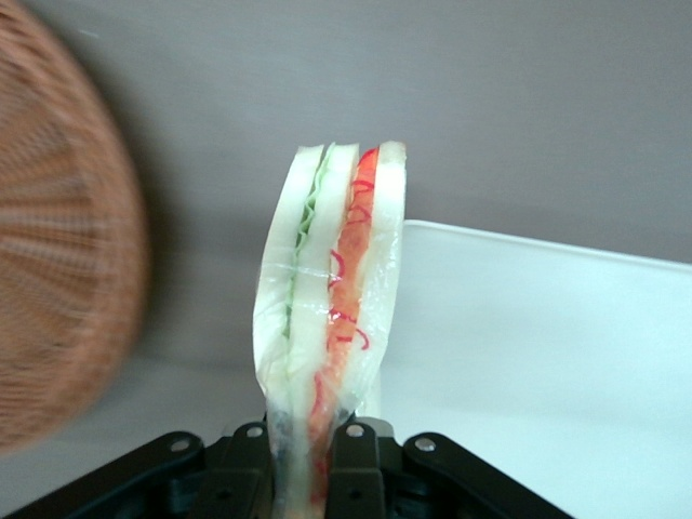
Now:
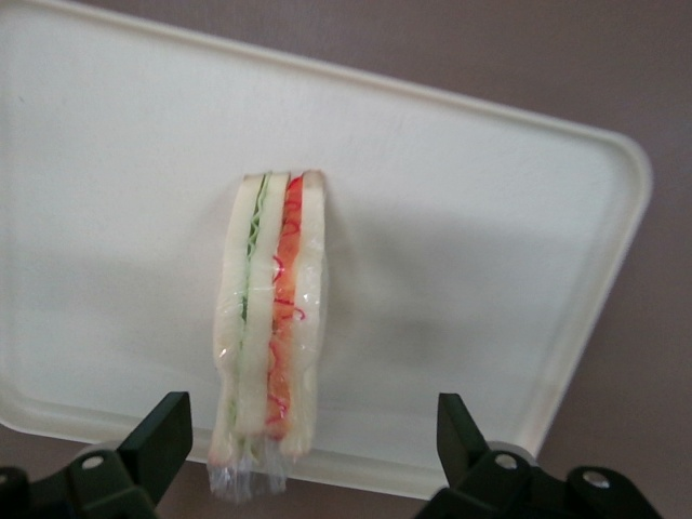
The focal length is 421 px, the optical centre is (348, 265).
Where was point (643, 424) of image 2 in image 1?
out of view
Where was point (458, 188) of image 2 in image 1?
out of view
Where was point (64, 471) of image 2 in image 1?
on the gripper
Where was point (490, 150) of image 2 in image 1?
out of view
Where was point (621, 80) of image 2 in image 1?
out of view
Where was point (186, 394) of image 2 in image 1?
on the gripper
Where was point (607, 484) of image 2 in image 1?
on the gripper
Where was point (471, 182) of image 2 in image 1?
out of view
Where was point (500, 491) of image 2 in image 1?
on the gripper
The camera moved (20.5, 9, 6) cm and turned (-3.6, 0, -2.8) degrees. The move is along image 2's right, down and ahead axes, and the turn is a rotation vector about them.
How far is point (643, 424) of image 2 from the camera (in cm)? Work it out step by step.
Match in image 1: out of view, so can't triangulate
Depth ≈ 29.5 cm
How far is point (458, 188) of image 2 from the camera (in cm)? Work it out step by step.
Match in image 1: out of view, so can't triangulate
Depth ≈ 24.4 cm
